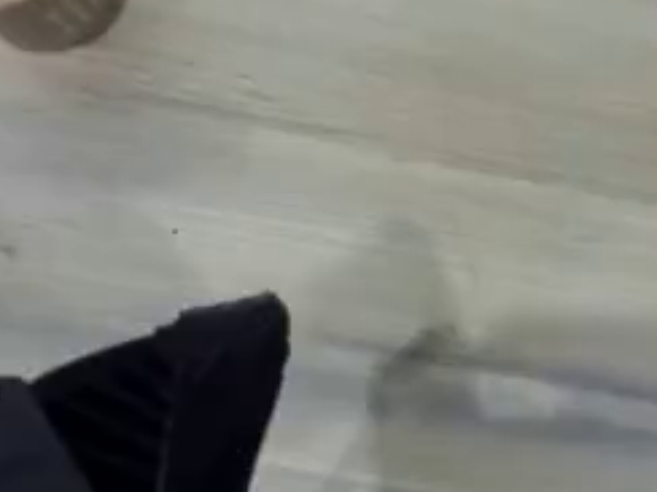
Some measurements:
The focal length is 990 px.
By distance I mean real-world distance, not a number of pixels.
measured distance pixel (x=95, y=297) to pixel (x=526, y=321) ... 18.8 centimeters
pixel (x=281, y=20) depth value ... 45.5 centimeters
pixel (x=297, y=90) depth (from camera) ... 45.1 centimeters
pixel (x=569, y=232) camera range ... 43.3 centimeters
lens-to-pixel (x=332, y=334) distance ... 44.0 centimeters
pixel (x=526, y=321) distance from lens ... 43.1 centimeters
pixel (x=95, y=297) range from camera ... 45.3 centimeters
